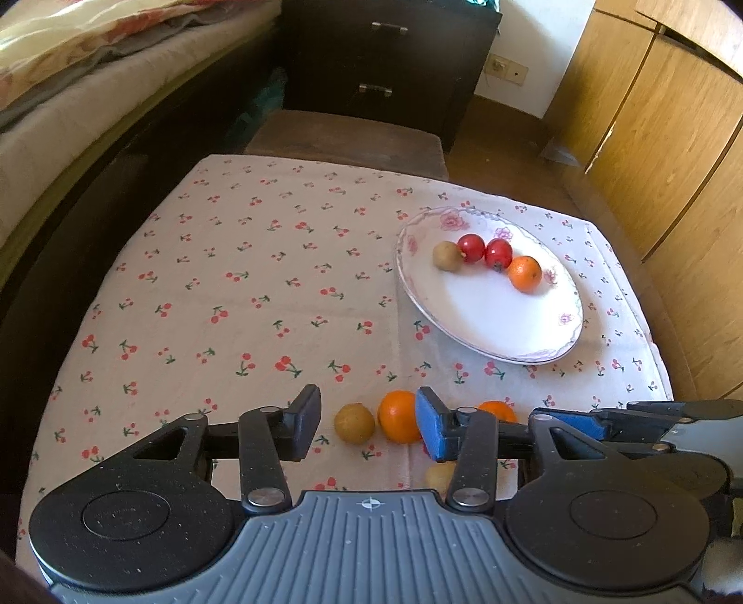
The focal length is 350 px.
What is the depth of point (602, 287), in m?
0.366
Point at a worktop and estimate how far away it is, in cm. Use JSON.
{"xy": [260, 298], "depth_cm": 26.9}
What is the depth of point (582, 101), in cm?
91.0
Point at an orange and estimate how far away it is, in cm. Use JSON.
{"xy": [399, 416], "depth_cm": 20.7}
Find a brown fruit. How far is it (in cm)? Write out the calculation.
Pixel: (355, 423)
Opposite edges: (339, 409), (369, 439)
Span in pixels = sqrt((369 - 339)**2 + (439 - 409)**2) = 42 px
Physical span ~ 2.7 cm
Depth = focal length * physical span / span in pixels = 350 * 2.7 / 42 = 22.5 cm
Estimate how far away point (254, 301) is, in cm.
26.6
